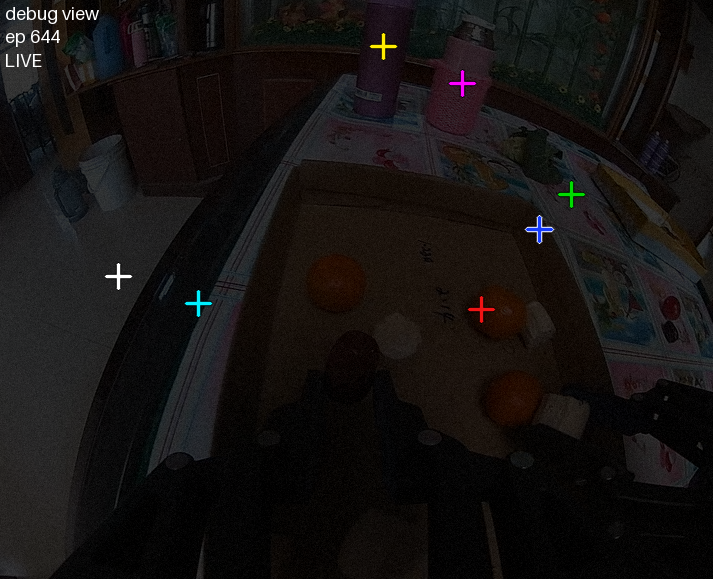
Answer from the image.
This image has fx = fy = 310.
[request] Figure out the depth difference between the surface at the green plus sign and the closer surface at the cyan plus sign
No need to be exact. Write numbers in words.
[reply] seven inches
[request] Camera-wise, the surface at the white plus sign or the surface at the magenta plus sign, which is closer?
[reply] the surface at the magenta plus sign
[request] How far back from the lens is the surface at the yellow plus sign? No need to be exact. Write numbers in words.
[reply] twelve inches
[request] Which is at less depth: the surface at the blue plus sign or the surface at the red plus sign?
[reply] the surface at the red plus sign
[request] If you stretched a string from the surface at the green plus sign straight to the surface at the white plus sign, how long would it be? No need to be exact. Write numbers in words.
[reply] sixty inches
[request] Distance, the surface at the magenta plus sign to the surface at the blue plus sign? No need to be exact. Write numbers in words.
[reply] ten inches
